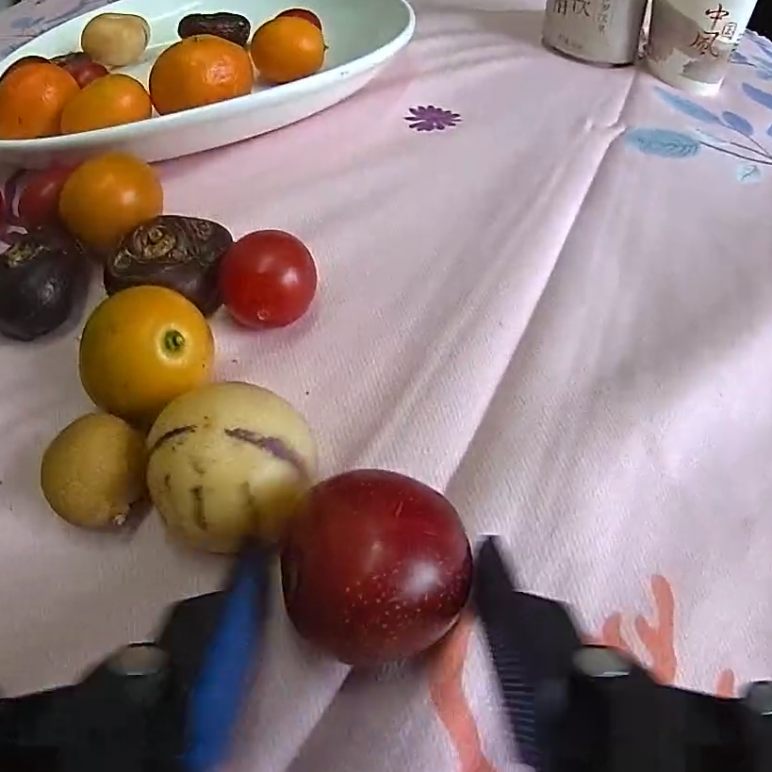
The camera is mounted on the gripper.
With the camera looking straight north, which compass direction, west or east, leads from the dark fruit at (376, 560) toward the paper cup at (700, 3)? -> East
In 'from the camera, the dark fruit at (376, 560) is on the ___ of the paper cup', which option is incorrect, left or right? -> Right
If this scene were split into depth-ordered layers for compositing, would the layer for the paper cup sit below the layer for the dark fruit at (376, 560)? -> Yes
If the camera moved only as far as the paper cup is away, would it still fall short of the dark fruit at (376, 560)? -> No
